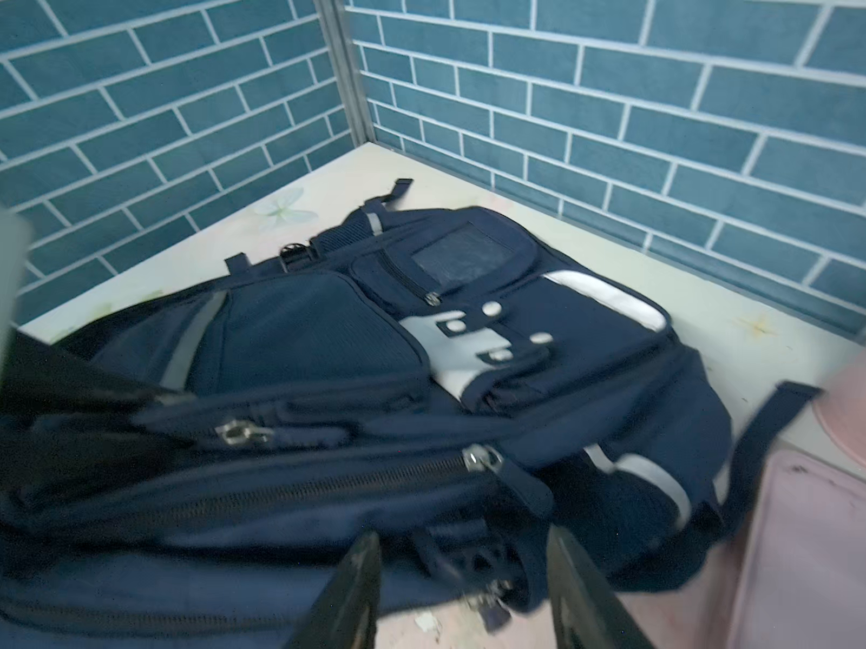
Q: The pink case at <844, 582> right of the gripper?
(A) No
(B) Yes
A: (B) Yes
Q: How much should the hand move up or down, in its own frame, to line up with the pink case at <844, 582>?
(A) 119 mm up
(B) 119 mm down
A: (B) 119 mm down
